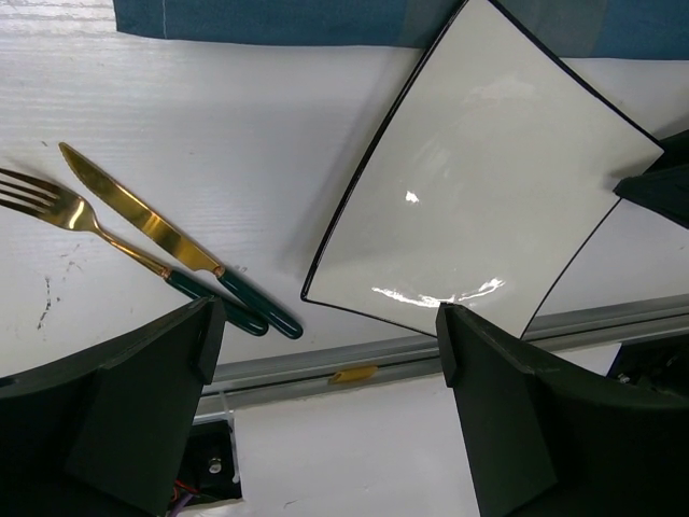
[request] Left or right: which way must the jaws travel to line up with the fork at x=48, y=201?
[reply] left
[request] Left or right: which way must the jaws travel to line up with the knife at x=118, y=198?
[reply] left
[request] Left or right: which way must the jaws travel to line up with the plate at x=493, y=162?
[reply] right
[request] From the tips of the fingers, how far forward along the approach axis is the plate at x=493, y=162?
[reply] approximately 17.1cm
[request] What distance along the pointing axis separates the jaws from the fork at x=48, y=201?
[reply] approximately 9.4cm
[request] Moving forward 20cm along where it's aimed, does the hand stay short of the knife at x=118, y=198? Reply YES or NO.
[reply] NO
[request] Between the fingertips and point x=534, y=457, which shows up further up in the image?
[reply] the fingertips
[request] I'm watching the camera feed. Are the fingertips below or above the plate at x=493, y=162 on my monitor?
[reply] below
